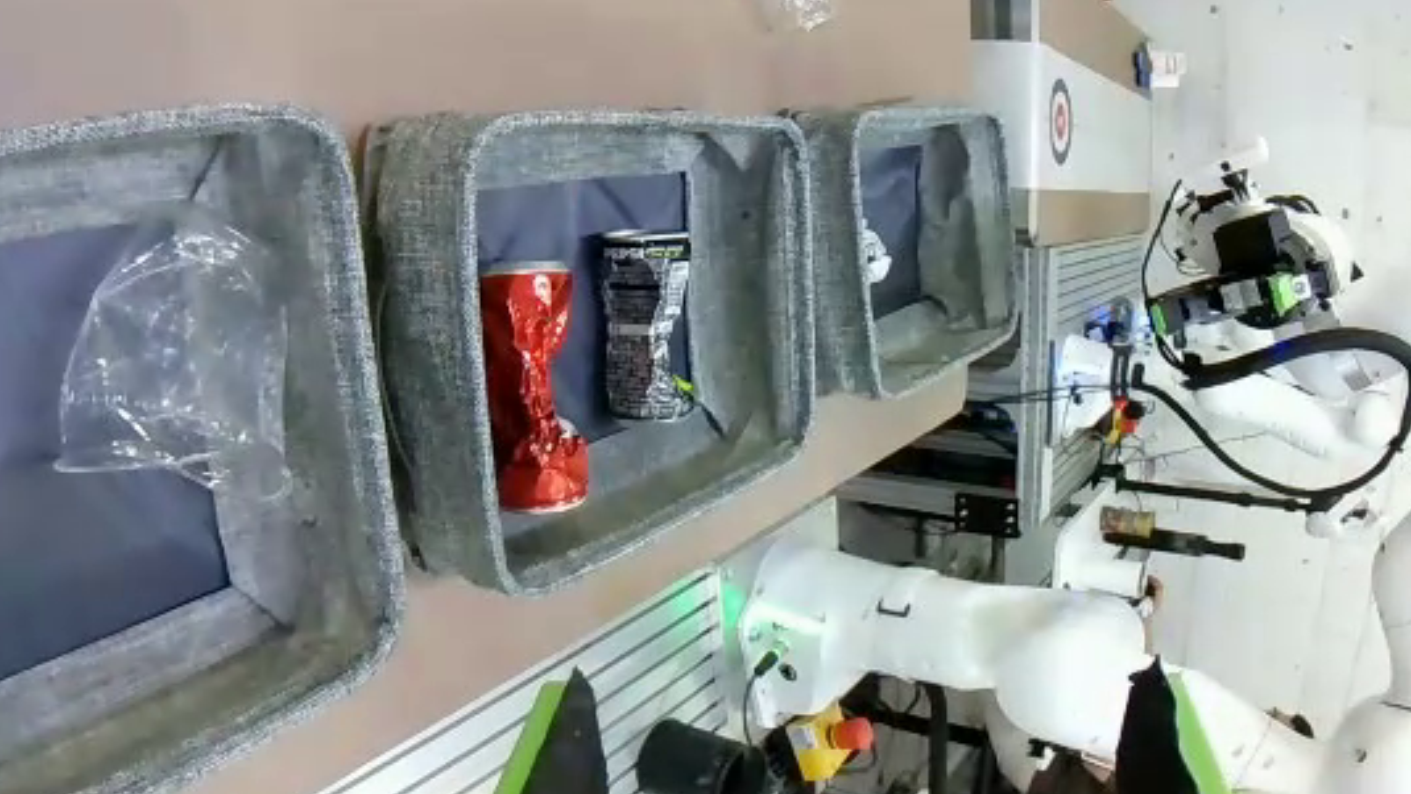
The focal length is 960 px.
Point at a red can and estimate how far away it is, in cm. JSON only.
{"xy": [526, 299], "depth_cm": 44.5}
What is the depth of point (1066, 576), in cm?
213.2
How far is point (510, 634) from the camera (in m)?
0.528
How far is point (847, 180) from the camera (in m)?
0.664
